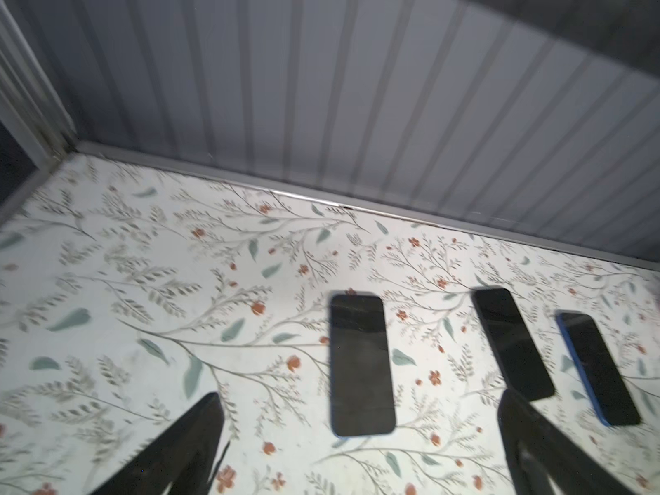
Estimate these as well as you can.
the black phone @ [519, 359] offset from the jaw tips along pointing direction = 211 mm
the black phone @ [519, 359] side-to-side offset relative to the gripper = 221 mm to the right
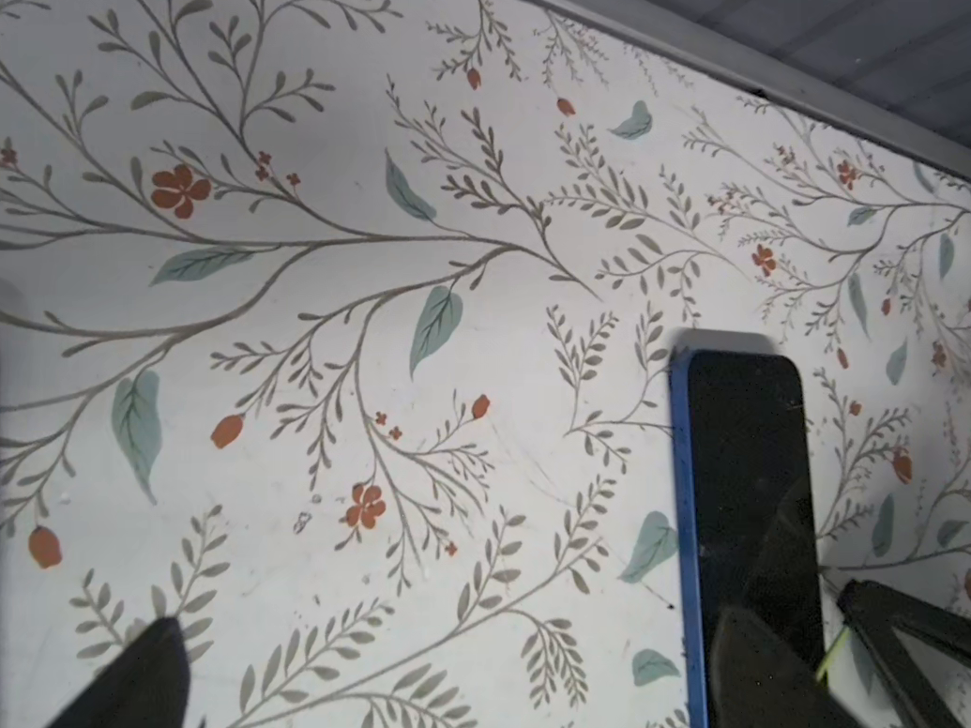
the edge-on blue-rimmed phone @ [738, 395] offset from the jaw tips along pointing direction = 156 mm
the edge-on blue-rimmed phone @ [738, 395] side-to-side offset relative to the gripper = 123 mm to the right
